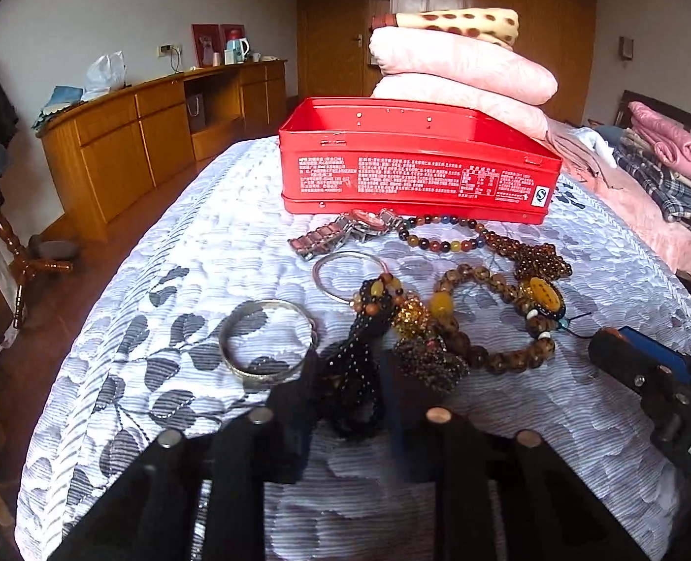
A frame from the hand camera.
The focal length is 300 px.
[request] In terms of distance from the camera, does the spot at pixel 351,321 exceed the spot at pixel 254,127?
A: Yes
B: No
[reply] B
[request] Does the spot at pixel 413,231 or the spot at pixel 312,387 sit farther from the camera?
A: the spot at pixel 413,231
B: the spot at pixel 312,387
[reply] A
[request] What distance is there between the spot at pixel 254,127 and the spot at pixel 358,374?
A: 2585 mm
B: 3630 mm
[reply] A
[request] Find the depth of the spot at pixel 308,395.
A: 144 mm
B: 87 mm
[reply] B
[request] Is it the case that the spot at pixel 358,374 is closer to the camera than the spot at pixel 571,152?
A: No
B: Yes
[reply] B
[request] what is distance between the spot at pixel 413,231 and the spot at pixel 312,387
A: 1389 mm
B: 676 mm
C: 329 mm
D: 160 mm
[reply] D
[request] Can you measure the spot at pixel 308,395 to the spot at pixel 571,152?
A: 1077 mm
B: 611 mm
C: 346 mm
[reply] A
